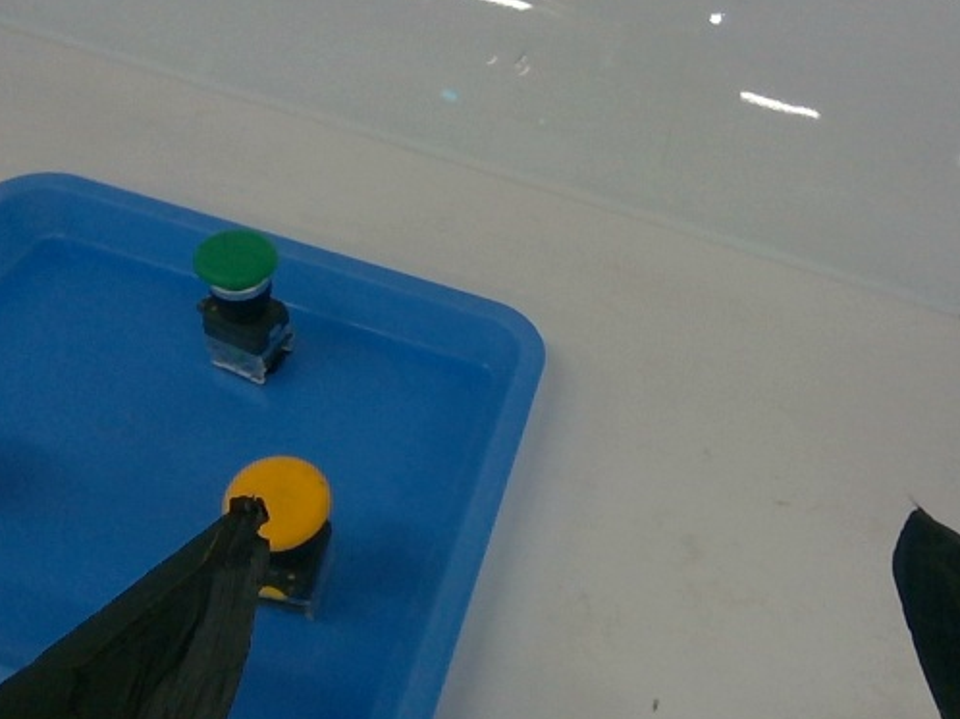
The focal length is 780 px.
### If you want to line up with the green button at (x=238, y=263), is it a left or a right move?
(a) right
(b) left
(b)

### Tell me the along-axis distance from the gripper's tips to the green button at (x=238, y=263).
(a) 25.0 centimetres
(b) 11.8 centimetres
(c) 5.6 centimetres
(a)

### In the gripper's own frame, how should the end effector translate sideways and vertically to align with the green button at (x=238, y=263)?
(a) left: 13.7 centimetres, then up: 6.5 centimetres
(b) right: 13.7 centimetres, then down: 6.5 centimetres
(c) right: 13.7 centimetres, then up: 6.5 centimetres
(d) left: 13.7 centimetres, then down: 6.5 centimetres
(d)

